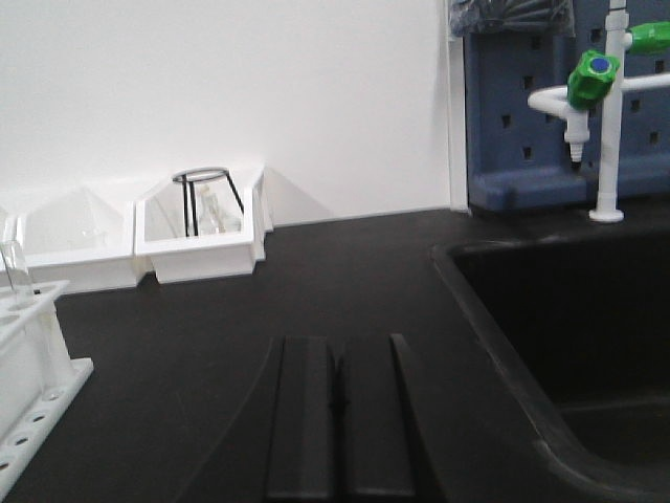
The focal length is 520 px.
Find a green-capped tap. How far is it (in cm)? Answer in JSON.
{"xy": [593, 79], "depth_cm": 51.3}
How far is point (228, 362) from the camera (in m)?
0.508
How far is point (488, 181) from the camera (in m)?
0.848
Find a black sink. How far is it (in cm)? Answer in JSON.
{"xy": [586, 346], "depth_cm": 75.4}
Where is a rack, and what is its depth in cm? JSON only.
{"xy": [26, 383], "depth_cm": 42.9}
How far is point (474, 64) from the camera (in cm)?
81.5
